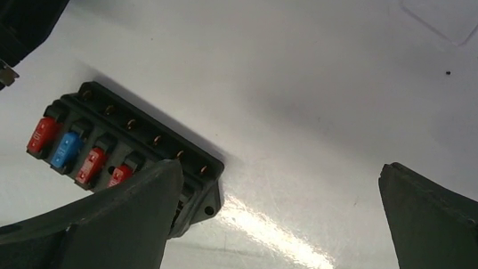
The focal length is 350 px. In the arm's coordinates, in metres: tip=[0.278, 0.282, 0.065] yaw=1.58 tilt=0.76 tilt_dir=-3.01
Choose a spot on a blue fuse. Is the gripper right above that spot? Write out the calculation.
Blue fuse: at (69, 146)
Going straight down, the gripper lands at: (288, 147)
Gap right in the picture ≈ -0.105 m
Gap up in the picture ≈ 0.006 m
Picture right, in the arm's axes = (cos(yaw), sin(yaw)) = (cos(1.58), sin(1.58)) = (-0.009, 1.000)
Picture up, in the arm's axes = (-sin(yaw), cos(yaw)) = (-1.000, -0.009)
Move = gap right × picture right + gap up × picture up = -0.105 × (-0.009, 1.000) + 0.006 × (-1.000, -0.009) = (-0.005, -0.105) m
Goal = tip + move = (0.278, 0.282) + (-0.005, -0.105) = (0.273, 0.177) m
Length of the move = √((-0.005)² + (-0.105)²) = 0.105 m
Lined up (within 0.02 m)? 0.105 ≥ 0.02, so no
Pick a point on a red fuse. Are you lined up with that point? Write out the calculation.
Red fuse: at (93, 164)
Going straight down, the gripper lands at: (288, 147)
Gap right in the picture ≈ -0.092 m
Gap up in the picture ≈ -0.003 m
Picture right, in the arm's axes = (cos(yaw), sin(yaw)) = (cos(1.58), sin(1.58)) = (-0.009, 1.000)
Picture up, in the arm's axes = (-sin(yaw), cos(yaw)) = (-1.000, -0.009)
Move = gap right × picture right + gap up × picture up = -0.092 × (-0.009, 1.000) + (-0.003) × (-1.000, -0.009) = (0.004, -0.092) m
Goal = tip + move = (0.278, 0.282) + (0.004, -0.092) = (0.282, 0.190) m
Length of the move = √(0.004² + (-0.092)²) = 0.092 m
Lined up (within 0.02 m)? 0.092 ≥ 0.02, so no
